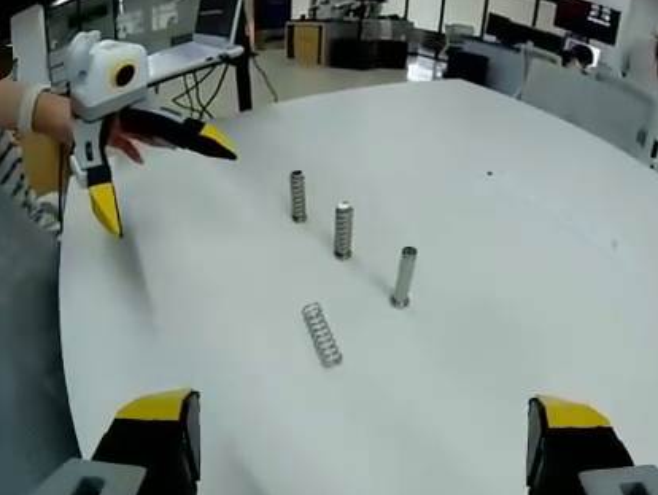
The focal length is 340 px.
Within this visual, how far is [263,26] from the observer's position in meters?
4.912

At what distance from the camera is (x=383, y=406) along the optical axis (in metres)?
0.209

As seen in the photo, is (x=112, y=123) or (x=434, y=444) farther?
(x=112, y=123)

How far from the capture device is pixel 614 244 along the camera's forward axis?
33.9 centimetres

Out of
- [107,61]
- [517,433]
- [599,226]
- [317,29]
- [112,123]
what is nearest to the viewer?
[517,433]

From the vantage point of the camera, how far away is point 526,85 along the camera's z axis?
0.921 meters

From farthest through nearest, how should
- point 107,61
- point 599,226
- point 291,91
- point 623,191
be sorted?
point 291,91, point 623,191, point 599,226, point 107,61

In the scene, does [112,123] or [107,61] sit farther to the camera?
[112,123]

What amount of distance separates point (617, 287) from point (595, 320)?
0.265 ft

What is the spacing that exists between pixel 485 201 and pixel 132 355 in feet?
1.413

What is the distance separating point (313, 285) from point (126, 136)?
0.875ft

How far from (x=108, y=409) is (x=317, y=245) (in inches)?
9.70

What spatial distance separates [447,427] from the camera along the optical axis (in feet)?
0.635

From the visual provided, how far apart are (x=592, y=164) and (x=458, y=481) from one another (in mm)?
688

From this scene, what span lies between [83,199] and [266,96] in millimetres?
3285

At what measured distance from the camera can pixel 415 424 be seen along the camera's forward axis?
0.197 meters

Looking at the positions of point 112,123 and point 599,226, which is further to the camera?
point 599,226

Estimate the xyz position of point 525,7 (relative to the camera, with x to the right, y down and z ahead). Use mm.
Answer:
(3103, -4004, 3778)

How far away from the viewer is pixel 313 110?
0.675 meters

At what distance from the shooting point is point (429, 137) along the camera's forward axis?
0.563 m

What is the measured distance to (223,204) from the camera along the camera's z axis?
39.8cm

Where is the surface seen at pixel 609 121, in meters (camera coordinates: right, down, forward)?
(0.917, -0.430, 0.771)

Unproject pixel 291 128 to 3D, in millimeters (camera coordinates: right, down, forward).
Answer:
(-71, -219, 592)
